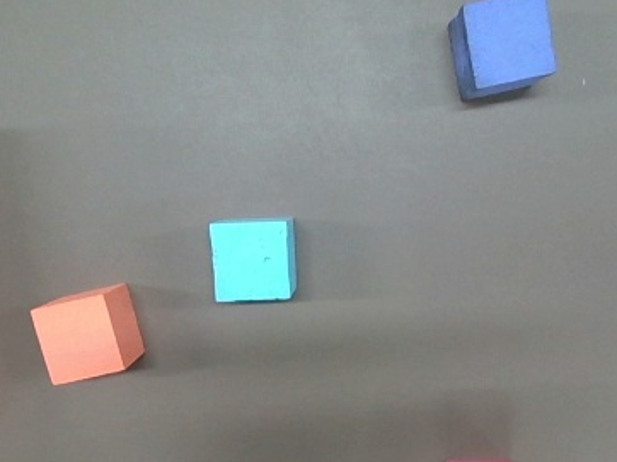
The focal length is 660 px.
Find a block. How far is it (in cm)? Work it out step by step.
Position in the image: (91, 334)
Opposite edges: (42, 347), (137, 321)
Span in pixels = √((137 − 42)² + (347 − 321)²) = 98 px
True span ≈ 7.8 cm
Distance from the camera = focal length × true span / span in pixels = 660 × 7.8 / 98 = 52.5 cm
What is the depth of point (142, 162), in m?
0.542
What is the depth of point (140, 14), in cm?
51.8
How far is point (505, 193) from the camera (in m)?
0.547
